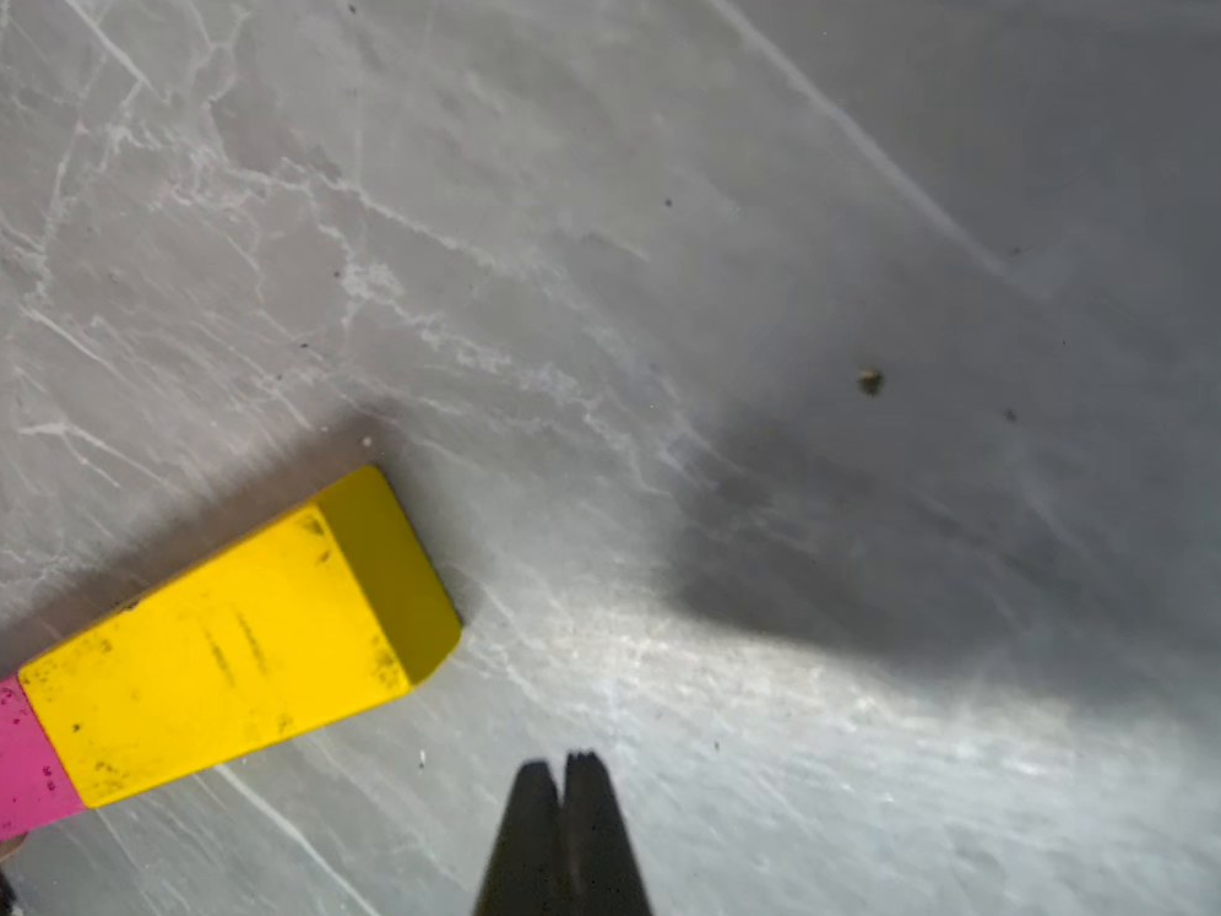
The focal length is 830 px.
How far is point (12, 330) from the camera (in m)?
0.159
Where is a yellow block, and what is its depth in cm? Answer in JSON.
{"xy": [309, 621], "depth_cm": 12.2}
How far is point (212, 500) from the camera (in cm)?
14.7
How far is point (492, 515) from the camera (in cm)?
12.3
